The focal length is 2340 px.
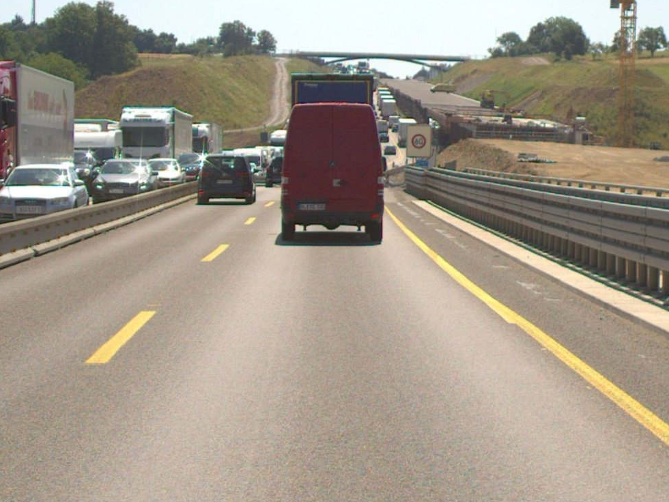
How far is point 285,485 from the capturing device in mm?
11218

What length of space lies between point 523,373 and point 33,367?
3.61m

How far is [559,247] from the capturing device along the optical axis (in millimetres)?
38819

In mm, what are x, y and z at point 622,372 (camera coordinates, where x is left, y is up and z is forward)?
(-2152, -902, 17449)

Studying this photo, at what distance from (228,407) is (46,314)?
8.60 m

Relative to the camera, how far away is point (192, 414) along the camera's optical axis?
14.3m

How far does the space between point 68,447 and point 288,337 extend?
802 centimetres

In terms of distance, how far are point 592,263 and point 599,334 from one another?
12.8m

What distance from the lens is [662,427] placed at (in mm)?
13734

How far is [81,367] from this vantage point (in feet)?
57.1

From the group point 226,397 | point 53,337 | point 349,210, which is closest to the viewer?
point 226,397

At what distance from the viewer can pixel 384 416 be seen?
1433 cm

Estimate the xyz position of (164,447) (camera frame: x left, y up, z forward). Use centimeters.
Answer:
(92, -105, 1272)

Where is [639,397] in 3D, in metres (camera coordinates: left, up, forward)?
(-2.03, -0.97, 15.58)

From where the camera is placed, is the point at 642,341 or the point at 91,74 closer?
the point at 642,341

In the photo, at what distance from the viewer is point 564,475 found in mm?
11779

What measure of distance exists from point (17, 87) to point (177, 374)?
44.6 meters

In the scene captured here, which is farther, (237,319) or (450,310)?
(450,310)

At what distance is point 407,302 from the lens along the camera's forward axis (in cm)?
2577

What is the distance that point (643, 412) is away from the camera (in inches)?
575

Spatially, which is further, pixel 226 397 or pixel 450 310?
pixel 450 310

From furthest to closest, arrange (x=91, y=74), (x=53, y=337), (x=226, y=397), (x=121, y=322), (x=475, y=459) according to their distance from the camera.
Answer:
1. (x=91, y=74)
2. (x=121, y=322)
3. (x=53, y=337)
4. (x=226, y=397)
5. (x=475, y=459)

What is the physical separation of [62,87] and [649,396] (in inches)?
2077
